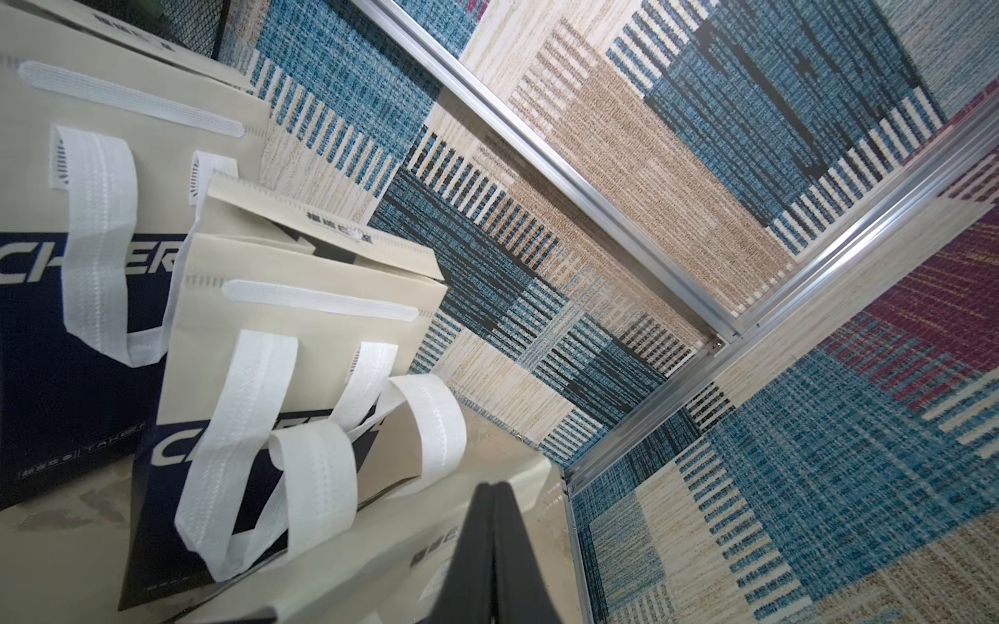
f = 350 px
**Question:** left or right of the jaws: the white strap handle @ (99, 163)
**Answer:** left

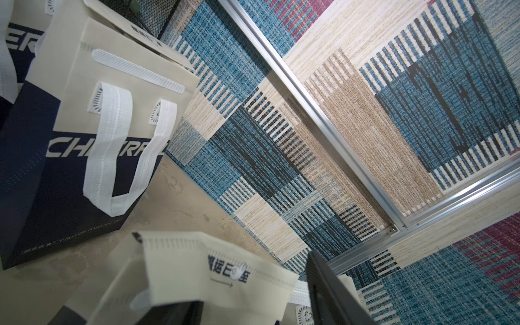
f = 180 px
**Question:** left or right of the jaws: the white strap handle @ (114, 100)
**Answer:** left

